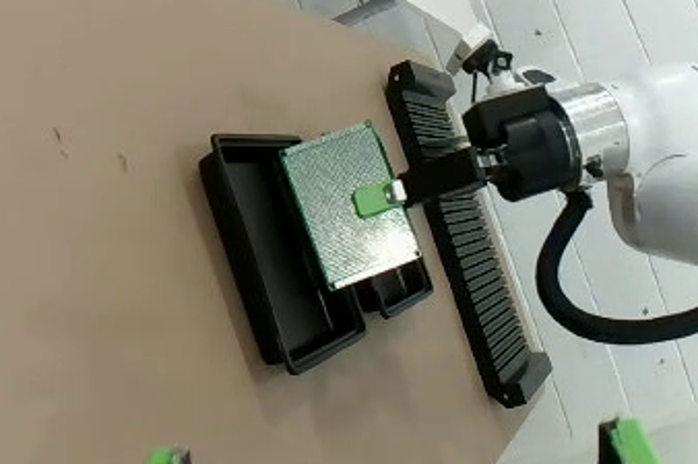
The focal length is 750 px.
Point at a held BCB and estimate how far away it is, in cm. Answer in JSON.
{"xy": [341, 211], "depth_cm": 58.4}
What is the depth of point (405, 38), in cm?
224.3
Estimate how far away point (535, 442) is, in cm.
219.9
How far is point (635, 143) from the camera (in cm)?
61.5
